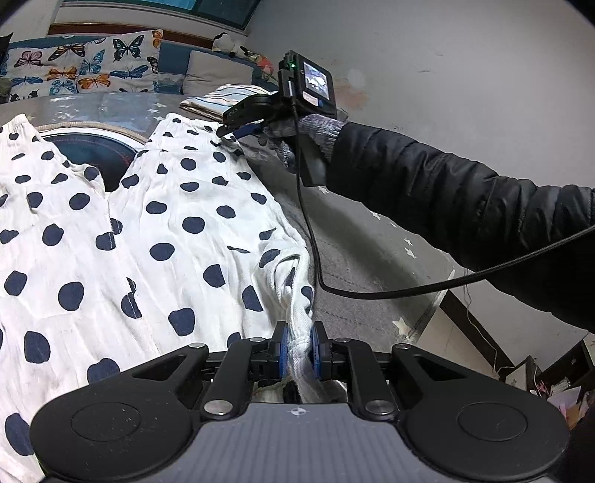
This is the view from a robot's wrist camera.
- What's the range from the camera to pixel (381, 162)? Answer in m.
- 0.30 meters
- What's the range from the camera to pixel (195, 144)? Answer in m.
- 0.37 meters
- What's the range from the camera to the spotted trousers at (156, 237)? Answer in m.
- 0.22 meters
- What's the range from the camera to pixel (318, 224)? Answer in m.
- 0.38 meters
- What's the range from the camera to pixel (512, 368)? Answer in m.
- 1.53 meters
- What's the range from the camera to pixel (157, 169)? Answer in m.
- 0.28 meters
